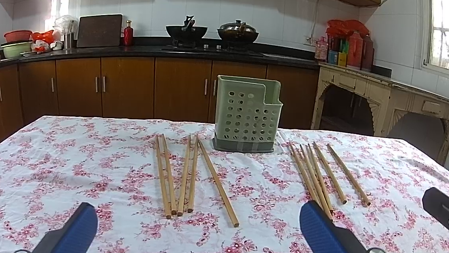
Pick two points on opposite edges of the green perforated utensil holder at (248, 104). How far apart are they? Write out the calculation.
Physical size ≈ 12.8 cm
Opposite edges: (216, 112), (279, 117)
Apparent size = √((279 − 216)² + (117 − 112)²) = 63 px
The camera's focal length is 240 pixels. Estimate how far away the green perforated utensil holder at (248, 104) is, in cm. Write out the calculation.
Depth = focal length × physical size / apparent size = 240 × 12.8 / 63 = 48.8 cm
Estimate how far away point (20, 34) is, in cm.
161.9
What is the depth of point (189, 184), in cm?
37.1
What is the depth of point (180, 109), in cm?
167.4
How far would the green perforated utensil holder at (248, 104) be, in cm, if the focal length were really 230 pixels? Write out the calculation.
Depth = focal length × physical size / apparent size = 230 × 12.8 / 63 = 46.7 cm
